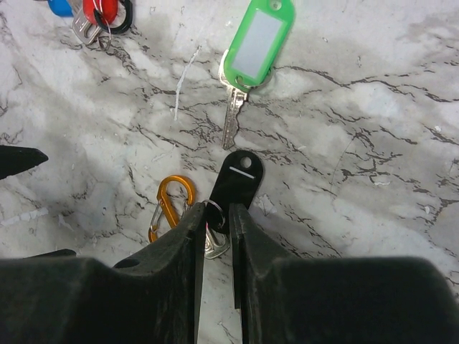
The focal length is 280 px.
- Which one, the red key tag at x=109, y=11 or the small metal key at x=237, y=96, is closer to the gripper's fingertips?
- the small metal key
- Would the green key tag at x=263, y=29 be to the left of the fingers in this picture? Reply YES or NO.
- NO
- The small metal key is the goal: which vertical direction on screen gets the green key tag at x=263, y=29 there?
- down
